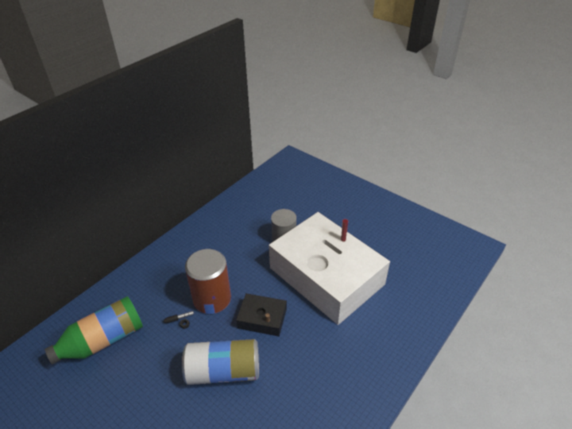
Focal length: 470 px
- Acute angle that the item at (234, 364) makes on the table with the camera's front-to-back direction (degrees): 87
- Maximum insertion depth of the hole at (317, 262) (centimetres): 1
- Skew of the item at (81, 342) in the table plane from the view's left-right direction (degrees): 36
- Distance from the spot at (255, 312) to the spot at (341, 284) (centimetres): 17
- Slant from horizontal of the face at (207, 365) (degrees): 39
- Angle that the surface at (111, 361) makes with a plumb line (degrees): 90
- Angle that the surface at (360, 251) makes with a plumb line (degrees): 90
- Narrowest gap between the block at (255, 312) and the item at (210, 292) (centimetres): 3
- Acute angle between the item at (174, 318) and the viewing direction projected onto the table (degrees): 70
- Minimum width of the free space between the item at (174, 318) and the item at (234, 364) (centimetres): 8
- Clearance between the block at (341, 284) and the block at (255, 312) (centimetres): 5
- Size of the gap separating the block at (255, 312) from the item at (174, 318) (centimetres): 9
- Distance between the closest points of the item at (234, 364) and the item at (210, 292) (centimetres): 9
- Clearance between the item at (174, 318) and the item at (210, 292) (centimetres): 1
